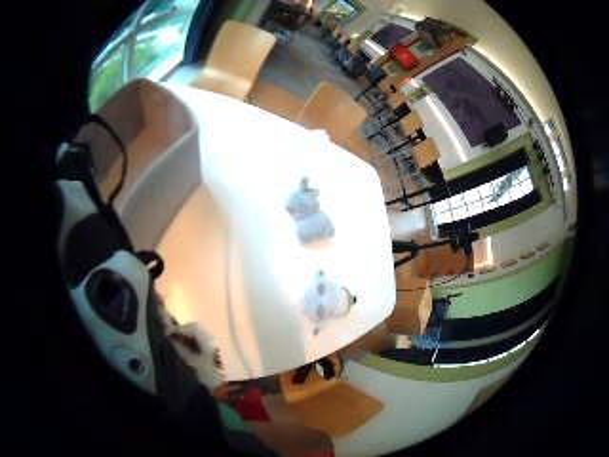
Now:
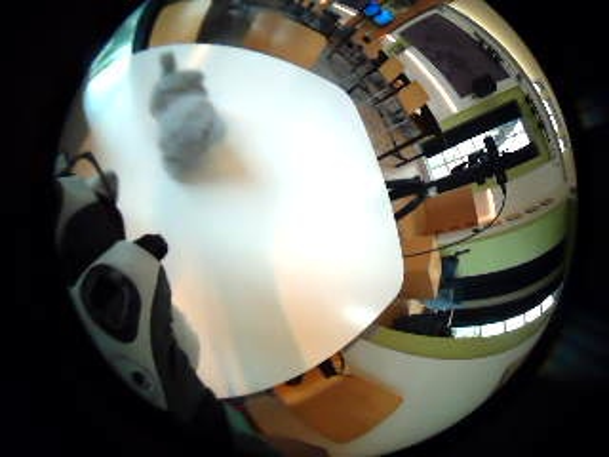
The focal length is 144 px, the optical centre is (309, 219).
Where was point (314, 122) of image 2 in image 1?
[355, 210]
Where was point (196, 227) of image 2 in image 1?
[308, 273]
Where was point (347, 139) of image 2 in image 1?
[370, 218]
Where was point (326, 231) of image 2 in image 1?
[354, 277]
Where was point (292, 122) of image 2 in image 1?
[345, 213]
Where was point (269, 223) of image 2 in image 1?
[334, 272]
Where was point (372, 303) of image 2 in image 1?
[370, 319]
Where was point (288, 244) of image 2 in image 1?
[339, 282]
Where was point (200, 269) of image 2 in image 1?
[308, 292]
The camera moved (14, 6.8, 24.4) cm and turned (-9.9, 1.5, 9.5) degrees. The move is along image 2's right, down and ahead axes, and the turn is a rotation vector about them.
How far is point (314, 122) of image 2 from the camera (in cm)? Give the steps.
Match in image 1: (355, 210)
Lens distortion: too large to triangulate
Depth ≈ 29.8 cm
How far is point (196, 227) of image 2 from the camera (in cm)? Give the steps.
Match in image 1: (308, 273)
Lens distortion: too large to triangulate
Depth ≈ 14.4 cm
